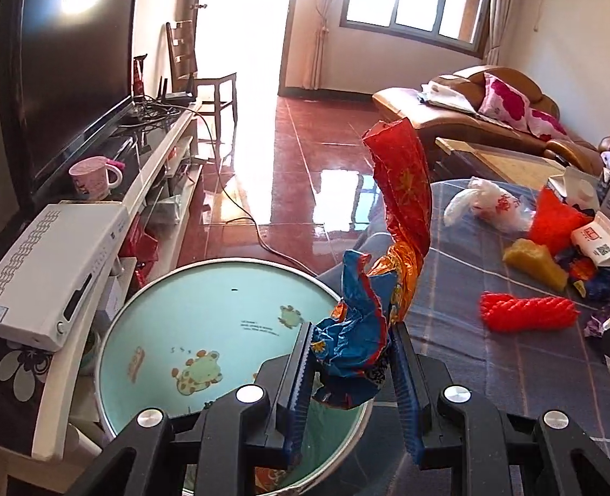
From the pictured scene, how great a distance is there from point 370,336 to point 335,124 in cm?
280.7

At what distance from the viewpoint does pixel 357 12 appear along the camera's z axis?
2.882m

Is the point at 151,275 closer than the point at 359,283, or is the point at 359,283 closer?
the point at 359,283

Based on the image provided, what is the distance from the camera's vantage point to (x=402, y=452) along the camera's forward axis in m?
0.188

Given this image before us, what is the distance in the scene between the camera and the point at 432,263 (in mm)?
315

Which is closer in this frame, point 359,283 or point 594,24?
point 359,283

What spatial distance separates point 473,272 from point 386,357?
10.09 inches

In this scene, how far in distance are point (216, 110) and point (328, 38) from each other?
1.738 meters

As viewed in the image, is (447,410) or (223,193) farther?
(223,193)

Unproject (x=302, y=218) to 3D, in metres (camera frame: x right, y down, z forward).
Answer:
(-0.011, -0.134, 1.535)

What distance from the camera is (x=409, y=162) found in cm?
13.6

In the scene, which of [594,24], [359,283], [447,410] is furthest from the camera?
[594,24]

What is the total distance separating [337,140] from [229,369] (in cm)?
221.8

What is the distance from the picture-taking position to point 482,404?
0.218ft

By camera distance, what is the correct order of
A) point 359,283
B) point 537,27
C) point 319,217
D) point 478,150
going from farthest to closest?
1. point 537,27
2. point 319,217
3. point 478,150
4. point 359,283

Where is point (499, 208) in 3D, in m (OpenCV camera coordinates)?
(0.245, -0.051, 0.371)

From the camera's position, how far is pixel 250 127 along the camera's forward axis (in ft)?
8.149

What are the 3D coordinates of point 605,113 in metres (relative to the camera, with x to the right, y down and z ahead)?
(2.610, -1.240, 1.874)

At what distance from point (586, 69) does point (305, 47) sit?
2.880 metres

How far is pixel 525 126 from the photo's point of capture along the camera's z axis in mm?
2136

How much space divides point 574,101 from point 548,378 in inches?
137.66

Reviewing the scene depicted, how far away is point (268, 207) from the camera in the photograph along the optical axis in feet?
5.193

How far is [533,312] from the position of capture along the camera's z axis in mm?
240
